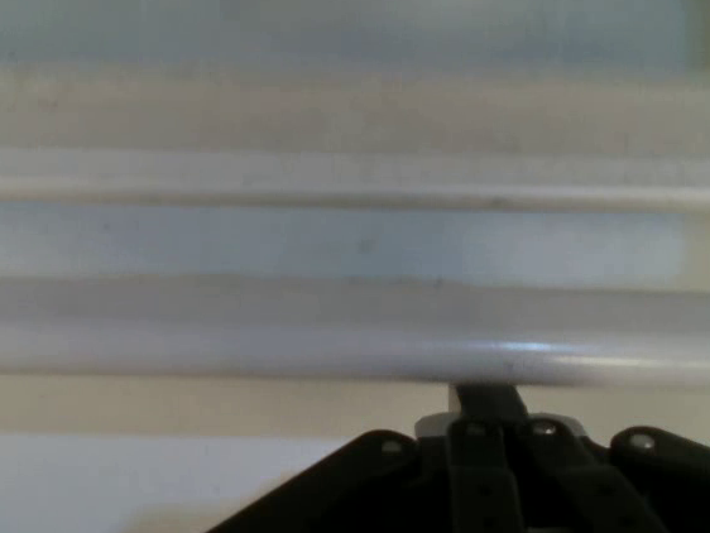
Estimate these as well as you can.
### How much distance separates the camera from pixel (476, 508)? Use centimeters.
roughly 10.5 cm

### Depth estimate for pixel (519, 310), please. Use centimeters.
roughly 16.6 cm

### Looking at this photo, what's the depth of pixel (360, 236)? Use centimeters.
roughly 29.8 cm

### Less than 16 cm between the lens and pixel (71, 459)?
no

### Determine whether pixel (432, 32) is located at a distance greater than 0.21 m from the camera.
yes

